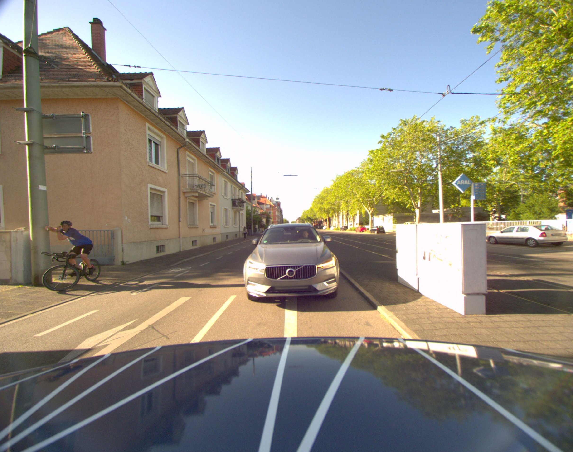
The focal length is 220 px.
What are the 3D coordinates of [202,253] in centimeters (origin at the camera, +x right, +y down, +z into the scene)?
(-546, 179, 1408)

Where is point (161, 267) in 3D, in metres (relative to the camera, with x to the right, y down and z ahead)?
(-5.53, 1.85, 9.60)

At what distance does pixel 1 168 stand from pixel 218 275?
10565 mm

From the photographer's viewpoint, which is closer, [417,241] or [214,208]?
[417,241]

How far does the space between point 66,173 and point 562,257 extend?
21.6 meters

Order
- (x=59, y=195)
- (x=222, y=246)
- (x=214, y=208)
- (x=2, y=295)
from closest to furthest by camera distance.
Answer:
(x=2, y=295), (x=59, y=195), (x=222, y=246), (x=214, y=208)

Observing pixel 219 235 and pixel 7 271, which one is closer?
pixel 7 271

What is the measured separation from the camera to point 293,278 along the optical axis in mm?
3940

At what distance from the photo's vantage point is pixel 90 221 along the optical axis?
30.7 ft

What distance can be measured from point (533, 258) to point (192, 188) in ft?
64.0

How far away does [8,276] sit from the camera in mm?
5841

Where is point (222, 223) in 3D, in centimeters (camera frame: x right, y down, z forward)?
(-674, -18, 2290)

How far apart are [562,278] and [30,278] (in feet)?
46.1

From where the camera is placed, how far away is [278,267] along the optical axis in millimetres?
3922

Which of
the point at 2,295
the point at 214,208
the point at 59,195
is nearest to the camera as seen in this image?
the point at 2,295

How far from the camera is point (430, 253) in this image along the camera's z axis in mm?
3863

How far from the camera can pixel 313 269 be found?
385 cm

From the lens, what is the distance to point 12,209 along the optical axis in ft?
30.9

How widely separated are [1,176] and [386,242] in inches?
870

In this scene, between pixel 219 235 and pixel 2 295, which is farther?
pixel 219 235

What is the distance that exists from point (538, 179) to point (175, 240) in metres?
56.6

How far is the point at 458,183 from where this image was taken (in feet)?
76.8

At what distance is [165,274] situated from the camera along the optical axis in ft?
27.7
